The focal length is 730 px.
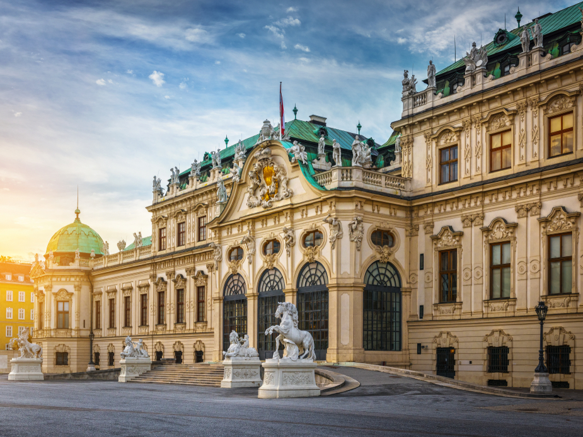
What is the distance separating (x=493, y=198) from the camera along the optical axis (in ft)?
108

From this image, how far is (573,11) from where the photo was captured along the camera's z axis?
3318 cm

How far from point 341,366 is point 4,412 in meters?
17.5

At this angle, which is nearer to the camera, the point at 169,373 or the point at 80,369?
the point at 169,373

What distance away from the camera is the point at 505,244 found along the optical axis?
32412 millimetres

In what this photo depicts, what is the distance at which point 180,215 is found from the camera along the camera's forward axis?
177 ft

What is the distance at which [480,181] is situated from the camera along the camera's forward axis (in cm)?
3360

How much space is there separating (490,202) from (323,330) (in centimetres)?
999

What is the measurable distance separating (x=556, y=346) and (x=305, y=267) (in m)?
12.6

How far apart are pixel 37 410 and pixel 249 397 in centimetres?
753

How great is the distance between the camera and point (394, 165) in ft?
130

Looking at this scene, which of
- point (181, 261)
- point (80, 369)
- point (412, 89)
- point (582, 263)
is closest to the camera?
point (582, 263)

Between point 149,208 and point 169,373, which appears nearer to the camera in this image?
point 169,373

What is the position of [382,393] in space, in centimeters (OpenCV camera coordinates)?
(300, 575, 2401)

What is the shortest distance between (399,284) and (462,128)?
8.19 meters

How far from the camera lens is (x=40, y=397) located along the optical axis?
80.4 feet

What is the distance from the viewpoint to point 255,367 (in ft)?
98.9

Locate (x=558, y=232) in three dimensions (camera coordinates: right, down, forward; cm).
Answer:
(1101, 58, 3015)

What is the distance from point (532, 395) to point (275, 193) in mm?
18612

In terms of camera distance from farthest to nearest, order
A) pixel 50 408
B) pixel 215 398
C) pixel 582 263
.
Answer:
pixel 582 263 > pixel 215 398 > pixel 50 408

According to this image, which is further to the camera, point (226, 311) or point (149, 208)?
point (149, 208)

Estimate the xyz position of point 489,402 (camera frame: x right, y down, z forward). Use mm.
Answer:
(5730, 5338, 21179)

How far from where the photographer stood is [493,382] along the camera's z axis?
31.9 meters
